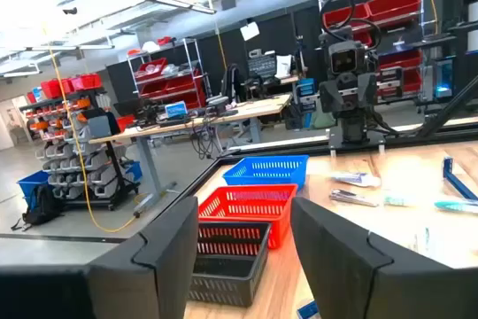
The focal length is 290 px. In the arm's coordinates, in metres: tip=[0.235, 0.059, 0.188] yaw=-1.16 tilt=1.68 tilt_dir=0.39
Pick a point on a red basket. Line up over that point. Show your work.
Red basket: pixel (258, 203)
Where the gripper would land: below the picture
Offset right in the picture ~ 0.024 m
Offset up in the picture ~ 0.365 m
Picture right, in the arm's axes = (cos(yaw), sin(yaw)) = (cos(-1.16), sin(-1.16)) = (0.399, -0.917)
Picture up, in the arm's axes = (-sin(yaw), cos(yaw)) = (0.917, 0.399)
Move = offset right * picture right + offset up * picture up = 0.024 * (0.399, -0.917) + 0.365 * (0.917, 0.399) = (0.344, 0.124) m
Goal = tip + move = (0.235, 0.059) + (0.344, 0.124) = (0.579, 0.183) m
Length of the move = sqrt(0.344**2 + 0.124**2) = 0.366 m
Lined up before moving (within 0.02 m)? 0.366 >= 0.02, so no
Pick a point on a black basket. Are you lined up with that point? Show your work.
Black basket: pixel (232, 248)
Where the gripper would land: below the picture
Offset right in the picture ~ -0.028 m
Offset up in the picture ~ 0.265 m
Picture right, in the arm's axes = (cos(yaw), sin(yaw)) = (cos(-1.16), sin(-1.16)) = (0.399, -0.917)
Picture up, in the arm's axes = (-sin(yaw), cos(yaw)) = (0.917, 0.399)
Move = offset right * picture right + offset up * picture up = -0.028 * (0.399, -0.917) + 0.265 * (0.917, 0.399) = (0.232, 0.131) m
Goal = tip + move = (0.235, 0.059) + (0.232, 0.131) = (0.467, 0.190) m
Length of the move = sqrt(0.232**2 + 0.131**2) = 0.266 m
Lined up (within 0.02 m)? 0.266 >= 0.02, so no
